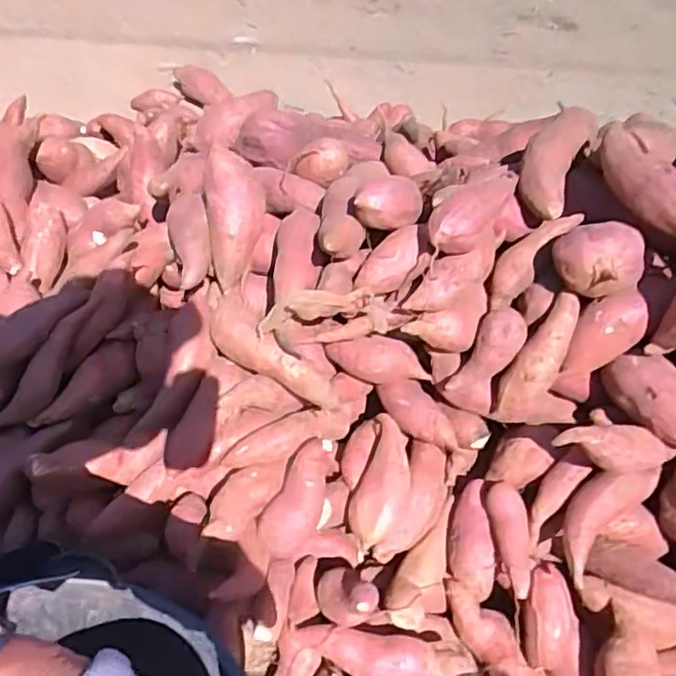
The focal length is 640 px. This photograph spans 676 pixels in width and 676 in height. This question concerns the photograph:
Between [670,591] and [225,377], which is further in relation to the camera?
[225,377]

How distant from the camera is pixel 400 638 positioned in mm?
601

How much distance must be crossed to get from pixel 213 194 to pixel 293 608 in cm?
44.9

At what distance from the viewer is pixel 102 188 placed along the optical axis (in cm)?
101.9

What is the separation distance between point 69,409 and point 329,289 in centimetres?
35.0

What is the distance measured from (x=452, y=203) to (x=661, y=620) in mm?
458

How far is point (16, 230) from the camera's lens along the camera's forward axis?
2.791 ft

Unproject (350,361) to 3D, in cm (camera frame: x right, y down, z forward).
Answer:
(1.3, 2.5, 69.2)

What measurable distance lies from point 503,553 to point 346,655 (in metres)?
0.18

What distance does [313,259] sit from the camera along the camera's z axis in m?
0.68

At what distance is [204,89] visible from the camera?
1.45 metres

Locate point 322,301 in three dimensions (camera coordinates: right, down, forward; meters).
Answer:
(-0.015, -0.035, 0.616)

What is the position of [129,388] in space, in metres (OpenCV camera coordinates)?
(-0.250, 0.061, 0.765)

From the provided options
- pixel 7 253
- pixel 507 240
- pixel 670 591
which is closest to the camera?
pixel 670 591

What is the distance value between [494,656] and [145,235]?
66.0 cm

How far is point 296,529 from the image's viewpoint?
62.1 centimetres

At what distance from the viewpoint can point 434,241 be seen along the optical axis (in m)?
0.60

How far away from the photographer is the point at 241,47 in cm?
181.5

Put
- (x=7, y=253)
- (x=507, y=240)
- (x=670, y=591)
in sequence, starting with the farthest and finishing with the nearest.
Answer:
(x=7, y=253) → (x=507, y=240) → (x=670, y=591)

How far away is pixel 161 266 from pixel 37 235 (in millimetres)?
187

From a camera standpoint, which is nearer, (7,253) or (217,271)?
(217,271)

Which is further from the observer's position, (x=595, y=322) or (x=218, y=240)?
(x=218, y=240)

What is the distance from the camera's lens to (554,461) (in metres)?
0.66
